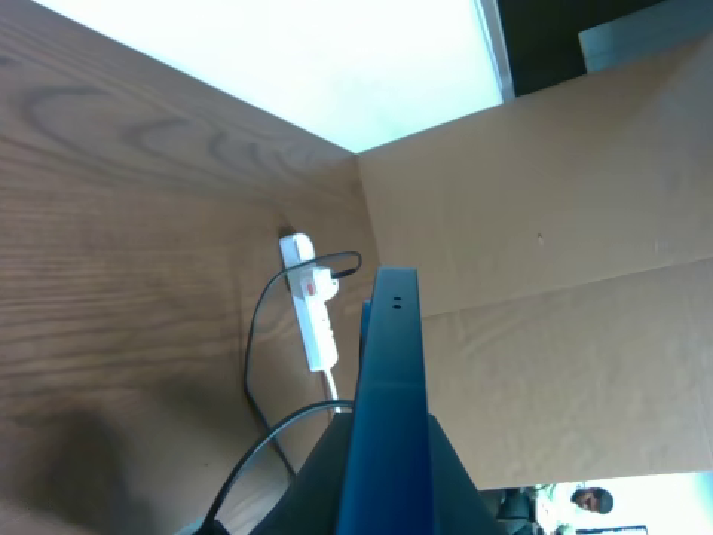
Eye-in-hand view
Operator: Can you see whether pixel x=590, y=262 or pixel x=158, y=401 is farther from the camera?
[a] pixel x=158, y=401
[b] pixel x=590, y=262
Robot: [b]
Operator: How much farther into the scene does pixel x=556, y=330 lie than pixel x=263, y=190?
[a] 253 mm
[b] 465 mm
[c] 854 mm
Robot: [a]
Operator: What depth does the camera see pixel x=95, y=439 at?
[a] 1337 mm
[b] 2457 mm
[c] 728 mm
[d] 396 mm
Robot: [d]
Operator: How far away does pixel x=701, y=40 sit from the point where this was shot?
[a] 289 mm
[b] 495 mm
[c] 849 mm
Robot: [c]
